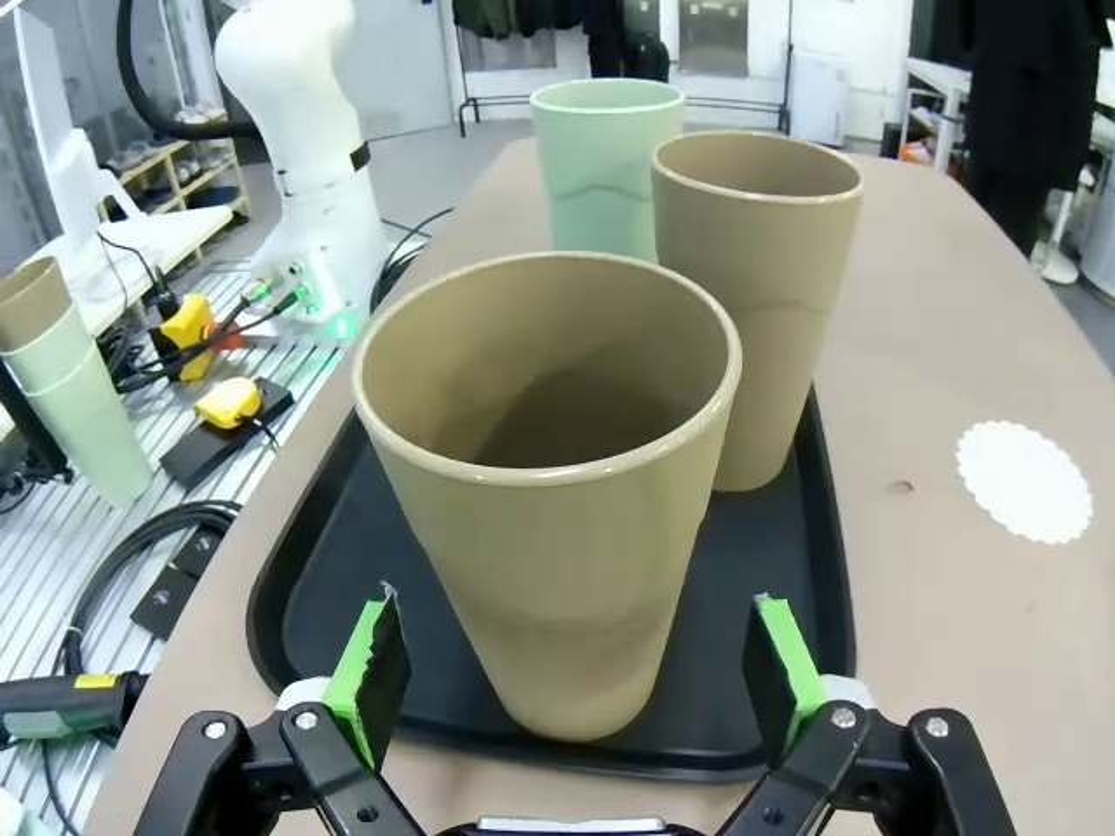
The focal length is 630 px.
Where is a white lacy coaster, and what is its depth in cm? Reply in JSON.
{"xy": [1023, 479], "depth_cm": 29.7}
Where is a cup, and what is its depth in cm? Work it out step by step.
Location: (544, 396)
Edges: (476, 651), (575, 254)
Apparent span = sqrt((575 - 476)^2 + (651 - 254)^2) = 409 px
Real span: about 11.6 cm
Depth = focal length * real span / apparent span = 630 * 11.6 / 409 = 17.9 cm
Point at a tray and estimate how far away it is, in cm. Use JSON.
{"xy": [769, 539], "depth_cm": 28.4}
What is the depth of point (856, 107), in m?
3.285
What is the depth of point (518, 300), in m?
0.173
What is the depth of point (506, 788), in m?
0.211
